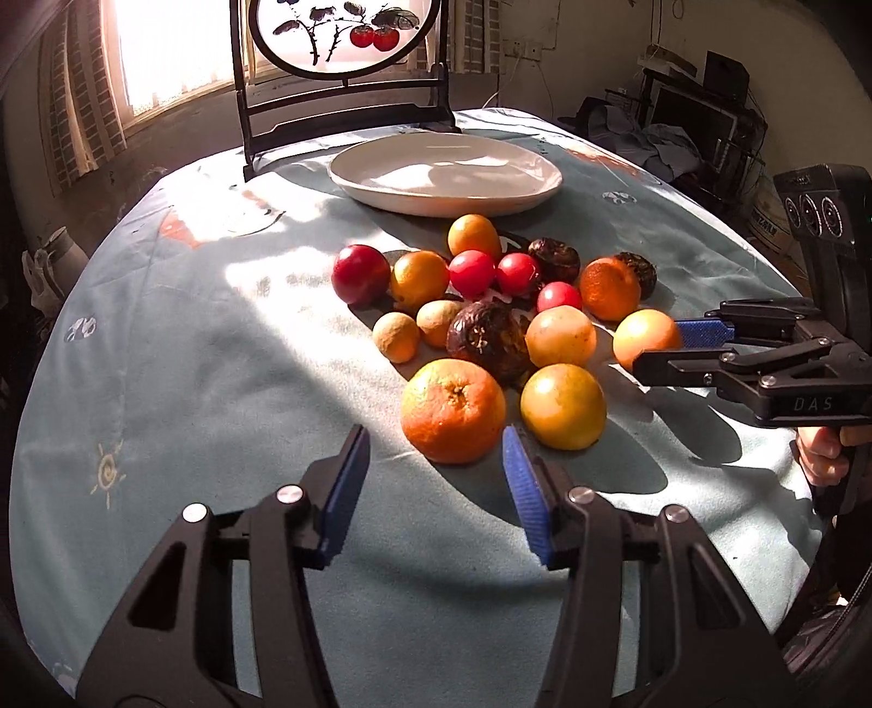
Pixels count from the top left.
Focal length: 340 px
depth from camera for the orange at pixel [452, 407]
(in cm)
12.7 cm from the camera.

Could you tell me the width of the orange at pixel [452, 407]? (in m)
Maybe 0.043 m.

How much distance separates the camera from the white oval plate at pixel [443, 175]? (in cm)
The depth is 35.7 cm.

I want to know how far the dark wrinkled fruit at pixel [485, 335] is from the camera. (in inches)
Roughly 6.2 in from the viewpoint.

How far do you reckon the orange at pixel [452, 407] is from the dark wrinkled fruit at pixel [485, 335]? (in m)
Best guess: 0.046 m.

